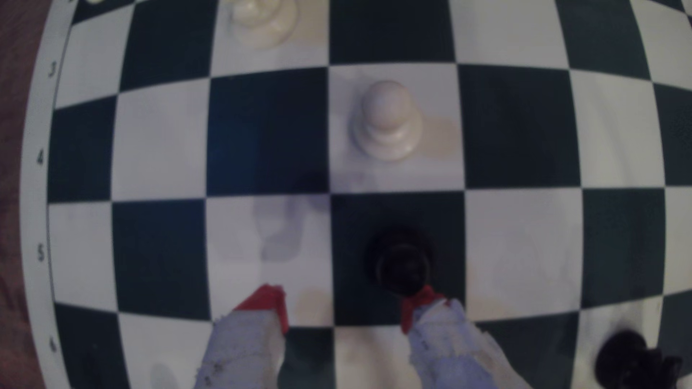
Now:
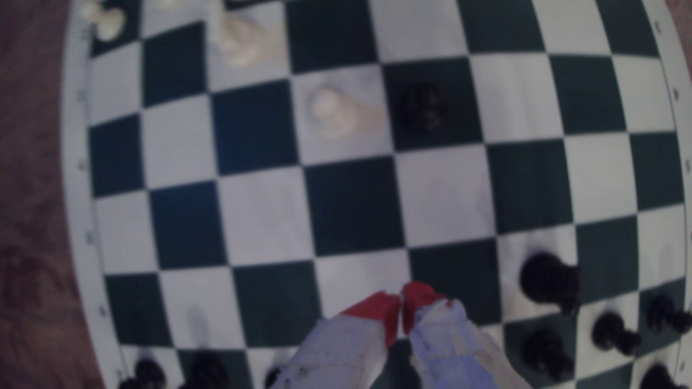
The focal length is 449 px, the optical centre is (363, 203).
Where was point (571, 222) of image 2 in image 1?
[660, 293]
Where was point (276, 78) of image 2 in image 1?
[309, 66]
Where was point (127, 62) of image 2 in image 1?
[114, 31]
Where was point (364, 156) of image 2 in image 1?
[423, 189]
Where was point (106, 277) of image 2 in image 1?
[55, 305]
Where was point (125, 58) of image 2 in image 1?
[114, 26]
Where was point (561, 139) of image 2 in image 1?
[662, 190]
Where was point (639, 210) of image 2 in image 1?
out of view
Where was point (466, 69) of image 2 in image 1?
[566, 86]
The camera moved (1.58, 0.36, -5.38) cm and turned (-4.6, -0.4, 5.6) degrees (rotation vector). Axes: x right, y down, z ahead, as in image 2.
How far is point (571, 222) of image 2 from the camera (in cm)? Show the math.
Match in image 1: (660, 293)
Lens distortion: too large to triangulate
Depth by eye ≈ 17.0 cm
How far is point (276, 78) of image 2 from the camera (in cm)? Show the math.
Match in image 1: (309, 66)
Lens distortion: too large to triangulate
Depth by eye ≈ 17.2 cm
